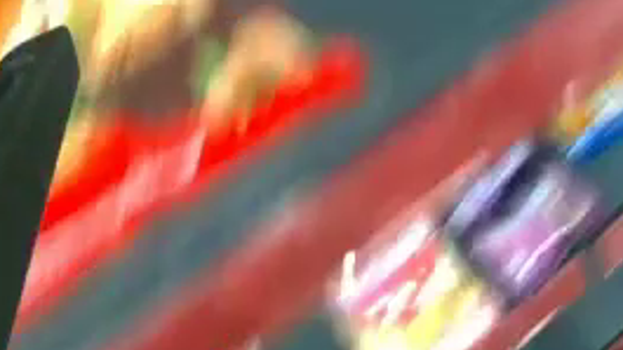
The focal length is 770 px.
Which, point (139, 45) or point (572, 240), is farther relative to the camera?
point (572, 240)

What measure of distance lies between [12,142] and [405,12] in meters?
0.223

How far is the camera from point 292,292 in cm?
28.3

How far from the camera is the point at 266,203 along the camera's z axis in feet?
0.901

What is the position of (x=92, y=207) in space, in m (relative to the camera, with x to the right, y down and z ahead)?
(-0.074, 0.011, 0.265)

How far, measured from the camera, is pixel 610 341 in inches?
40.01

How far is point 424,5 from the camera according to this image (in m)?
0.300

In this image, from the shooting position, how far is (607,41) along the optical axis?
30.1 cm

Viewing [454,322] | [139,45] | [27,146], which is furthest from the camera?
[454,322]

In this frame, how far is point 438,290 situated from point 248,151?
0.411 meters

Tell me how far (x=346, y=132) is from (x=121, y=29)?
8.7 cm

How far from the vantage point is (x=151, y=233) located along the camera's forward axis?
27.5 cm

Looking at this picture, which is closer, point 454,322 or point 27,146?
point 27,146

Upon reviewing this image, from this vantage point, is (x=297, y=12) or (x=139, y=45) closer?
(x=139, y=45)

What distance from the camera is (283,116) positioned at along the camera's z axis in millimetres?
279

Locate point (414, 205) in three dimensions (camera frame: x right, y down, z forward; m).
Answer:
(0.038, 0.011, 0.292)

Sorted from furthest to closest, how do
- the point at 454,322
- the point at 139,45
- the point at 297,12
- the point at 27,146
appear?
the point at 454,322 → the point at 297,12 → the point at 139,45 → the point at 27,146

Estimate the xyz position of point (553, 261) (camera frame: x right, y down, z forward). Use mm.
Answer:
(202, 72, 657)

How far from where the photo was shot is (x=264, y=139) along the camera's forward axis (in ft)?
0.919

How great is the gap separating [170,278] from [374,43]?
115 mm

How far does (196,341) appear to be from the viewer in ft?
0.898

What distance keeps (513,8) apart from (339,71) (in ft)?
0.236

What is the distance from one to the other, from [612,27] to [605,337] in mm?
810
